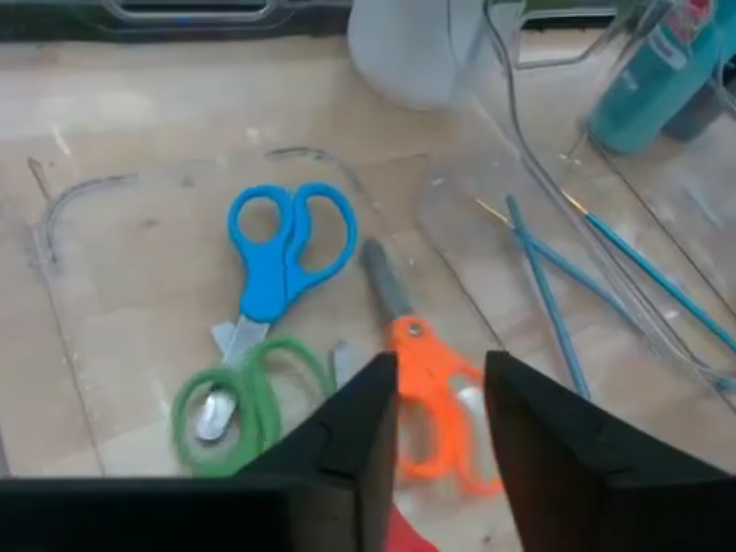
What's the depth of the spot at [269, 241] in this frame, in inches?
9.1 inches
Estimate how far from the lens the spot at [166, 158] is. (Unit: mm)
239 millimeters
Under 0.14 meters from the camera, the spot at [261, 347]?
no
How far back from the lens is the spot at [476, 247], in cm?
26.6 centimeters
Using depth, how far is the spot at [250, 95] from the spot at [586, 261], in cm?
21.3 centimeters
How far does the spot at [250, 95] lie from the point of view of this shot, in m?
0.279 meters
